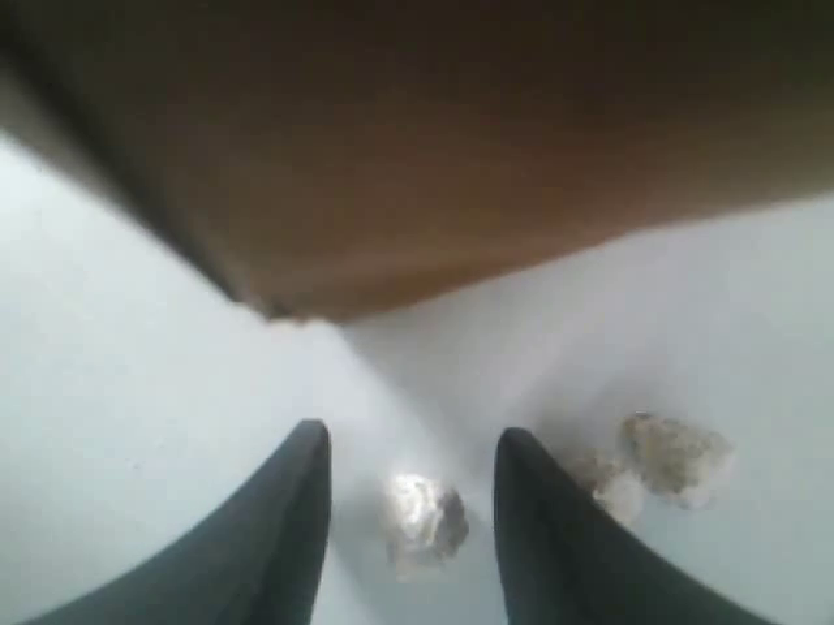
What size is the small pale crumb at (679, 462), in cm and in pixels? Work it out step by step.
Physical size ~ 2.1 cm
Edge pixels: (632, 447), (726, 478)
Apparent size = sqrt((726 - 632)**2 + (478 - 447)**2) = 99 px
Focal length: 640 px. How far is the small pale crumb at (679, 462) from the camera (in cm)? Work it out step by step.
Distance = focal length * physical size / apparent size = 640 * 2.1 / 99 = 13.6 cm
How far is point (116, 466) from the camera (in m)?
0.119
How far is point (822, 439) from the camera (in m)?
0.137
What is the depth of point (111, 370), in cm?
12.0
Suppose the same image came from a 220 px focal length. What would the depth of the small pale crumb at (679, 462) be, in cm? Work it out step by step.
Distance = focal length * physical size / apparent size = 220 * 2.1 / 99 = 4.7 cm
